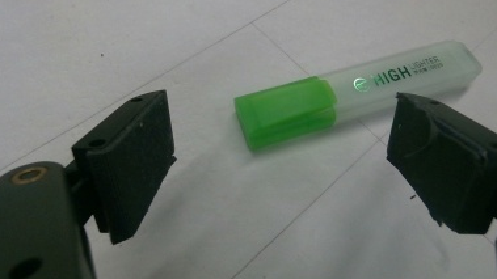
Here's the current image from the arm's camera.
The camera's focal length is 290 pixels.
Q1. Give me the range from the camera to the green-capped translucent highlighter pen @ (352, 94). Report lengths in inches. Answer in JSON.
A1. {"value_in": 5.0}

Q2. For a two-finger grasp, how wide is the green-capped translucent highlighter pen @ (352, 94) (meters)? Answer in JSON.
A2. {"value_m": 0.022}

